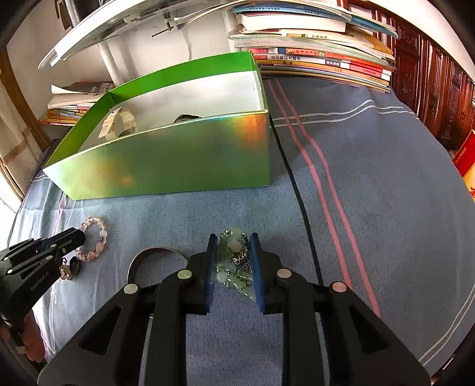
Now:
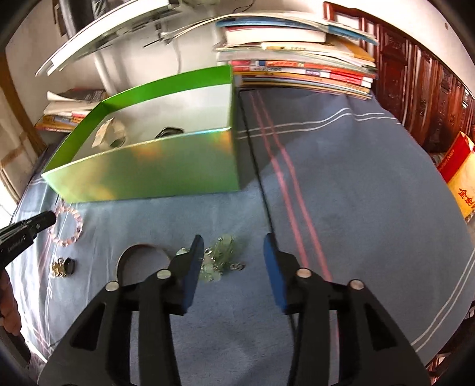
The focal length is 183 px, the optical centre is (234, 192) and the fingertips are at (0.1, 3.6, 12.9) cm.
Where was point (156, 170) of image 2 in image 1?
[172, 161]
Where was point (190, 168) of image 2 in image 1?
[214, 158]
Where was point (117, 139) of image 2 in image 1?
[126, 130]
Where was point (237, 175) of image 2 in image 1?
[269, 166]
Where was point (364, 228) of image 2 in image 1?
[400, 228]
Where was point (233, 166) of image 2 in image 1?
[265, 155]
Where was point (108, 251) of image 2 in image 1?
[117, 255]
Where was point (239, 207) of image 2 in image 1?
[269, 204]
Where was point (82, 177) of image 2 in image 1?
[87, 171]
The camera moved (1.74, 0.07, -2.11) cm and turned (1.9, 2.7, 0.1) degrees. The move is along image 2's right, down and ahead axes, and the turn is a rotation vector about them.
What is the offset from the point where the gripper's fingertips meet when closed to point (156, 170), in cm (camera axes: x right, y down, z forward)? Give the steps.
Match in image 1: (172, 161)
Lens distortion: small
With the camera's turn undone = (172, 161) rotated by (-1.9, -2.7, -0.1) degrees = (163, 167)
Shift in x = 163 - 156 = 7 px, too small to triangulate
Depth by eye ≈ 15.1 cm
Right of the camera ≈ -7.0 cm
Down from the camera ≈ -2.0 cm
From the fingertips = (right, down, depth) - fingertips = (-7.0, -2.0, 15.1) - (0.1, 3.6, 12.9) = (-7.1, -5.6, 2.2) cm
If I closed now, would that point be between the fingertips? no
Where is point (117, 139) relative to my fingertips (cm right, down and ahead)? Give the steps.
Match in image 1: (126, 130)
Lens distortion: too large to triangulate
Depth by eye ≈ 25.1 cm
Right of the camera ≈ -19.7 cm
Down from the camera ≈ -9.0 cm
From the fingertips = (right, down, depth) - fingertips = (-19.7, -9.0, 25.1) - (0.1, 3.6, 12.9) = (-19.8, -12.6, 12.2) cm
If I closed now, would that point be between the fingertips? no
